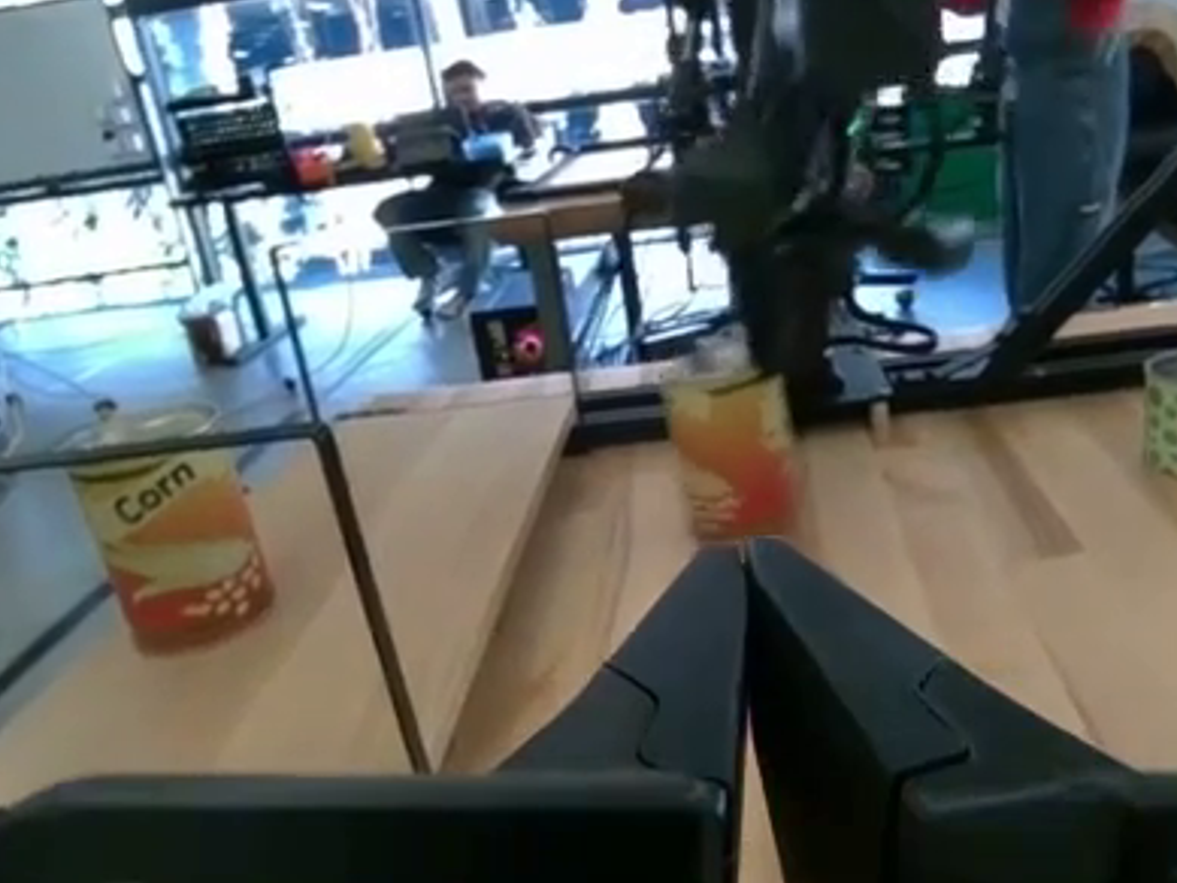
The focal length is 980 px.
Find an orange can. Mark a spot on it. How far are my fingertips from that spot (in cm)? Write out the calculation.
Where the fingertips would meet: at (735, 582), depth ≈ 11.0 cm
Orange can: at (727, 406), depth ≈ 53.7 cm
Forward = object depth - fingertip depth = 53.7 - 11.0 = 42.7 cm
Right of the fingertips ≈ 3.5 cm
Down from the fingertips ≈ -2.2 cm
Total distance = sqrt(forward^2 + right^2 + down^2) = sqrt(42.7^2 + 3.5^2 + (-2.2)^2) = 42.9 cm
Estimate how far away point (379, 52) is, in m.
3.713
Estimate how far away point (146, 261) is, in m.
3.752
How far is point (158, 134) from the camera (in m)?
3.585
